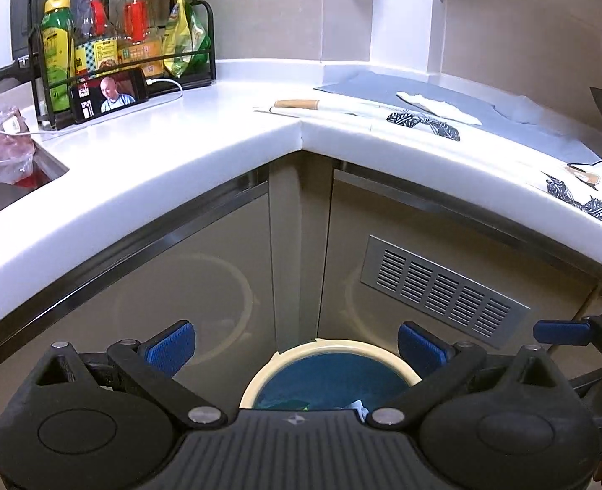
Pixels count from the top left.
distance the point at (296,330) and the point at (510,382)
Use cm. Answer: Approximately 55.8 cm.
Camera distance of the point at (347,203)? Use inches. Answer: Approximately 15.7 in.
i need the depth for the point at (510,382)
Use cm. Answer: Approximately 6.5 cm.
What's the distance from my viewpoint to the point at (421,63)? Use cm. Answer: Approximately 61.2 cm.
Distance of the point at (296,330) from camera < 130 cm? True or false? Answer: True.
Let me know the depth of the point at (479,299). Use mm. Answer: Approximately 337 mm.
